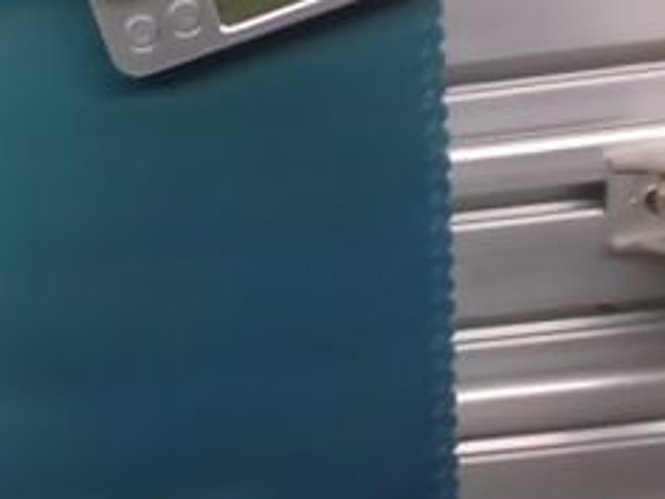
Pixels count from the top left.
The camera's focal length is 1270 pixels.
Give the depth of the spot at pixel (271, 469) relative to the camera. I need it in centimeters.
40.7cm
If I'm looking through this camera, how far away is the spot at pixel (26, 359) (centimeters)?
37.8cm
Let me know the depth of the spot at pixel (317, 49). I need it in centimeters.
35.9cm
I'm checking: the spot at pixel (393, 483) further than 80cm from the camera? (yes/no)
no
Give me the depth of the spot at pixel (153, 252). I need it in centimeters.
37.3cm
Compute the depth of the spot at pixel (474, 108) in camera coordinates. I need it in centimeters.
37.7cm
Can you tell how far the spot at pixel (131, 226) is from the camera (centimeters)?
36.9cm
